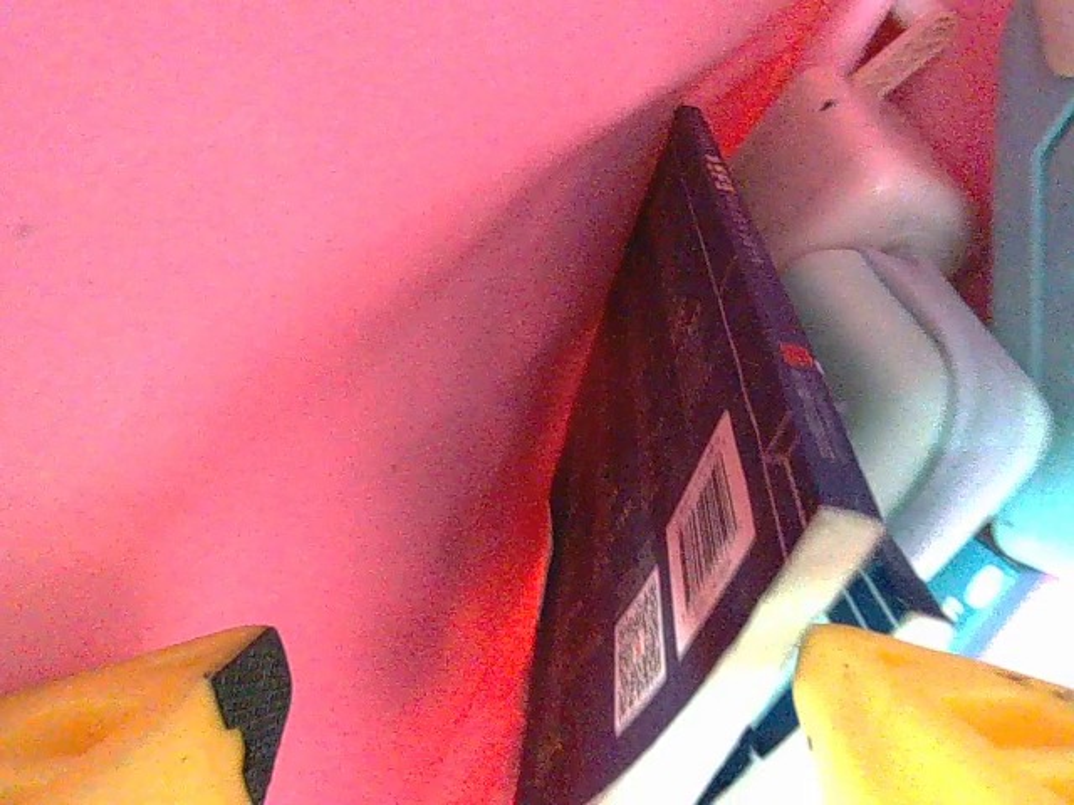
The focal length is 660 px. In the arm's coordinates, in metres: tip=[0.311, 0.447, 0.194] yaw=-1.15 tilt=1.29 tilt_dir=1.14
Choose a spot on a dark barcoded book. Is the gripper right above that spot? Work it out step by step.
Dark barcoded book: at (672, 505)
Spot straight below the gripper: (692, 657)
Error right in the picture ≈ -0.012 m
Error up in the picture ≈ 0.027 m
Picture right, in the arm's axes = (cos(yaw), sin(yaw)) = (cos(-1.15), sin(-1.15)) = (0.408, -0.913)
Picture up, in the arm's axes = (-sin(yaw), cos(yaw)) = (0.913, 0.408)
Move = error right × picture right + error up × picture up = -0.012 × (0.408, -0.913) + 0.027 × (0.913, 0.408) = (0.020, 0.022) m
New position = tip + move = (0.311, 0.447) + (0.020, 0.022) = (0.331, 0.469) m
Distance to move = √(0.020² + 0.022²) = 0.030 m
Lined up (within 0.02 m)? 0.030 ≥ 0.02, so no
